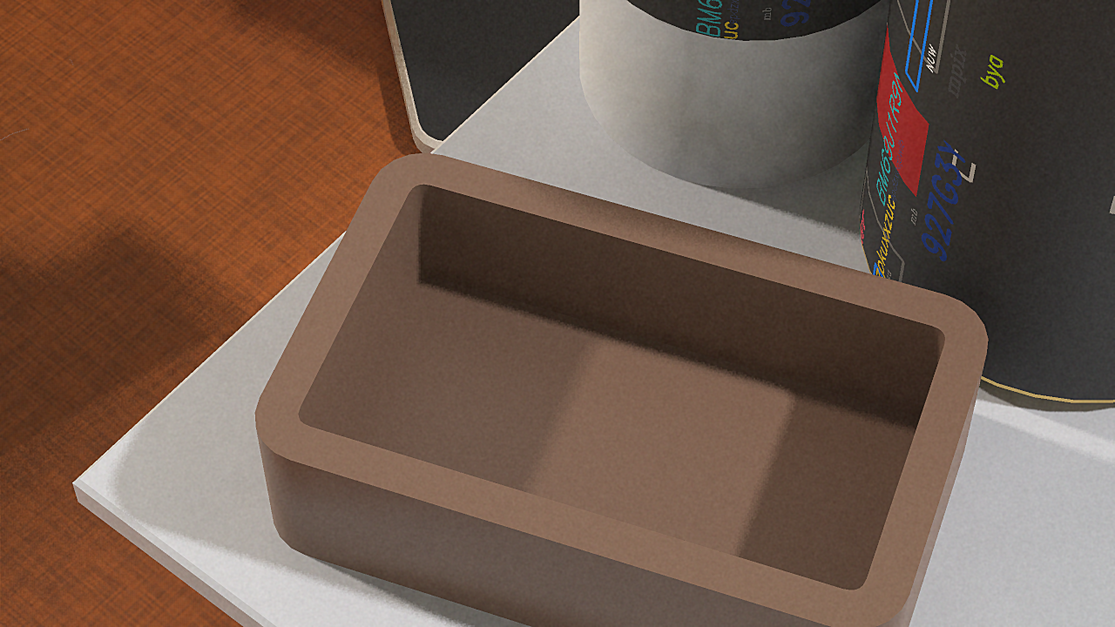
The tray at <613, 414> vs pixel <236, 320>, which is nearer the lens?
The tray at <613, 414>.
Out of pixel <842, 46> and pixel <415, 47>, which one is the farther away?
Pixel <415, 47>.
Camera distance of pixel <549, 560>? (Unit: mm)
About 388 mm.
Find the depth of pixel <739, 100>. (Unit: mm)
About 441 mm.
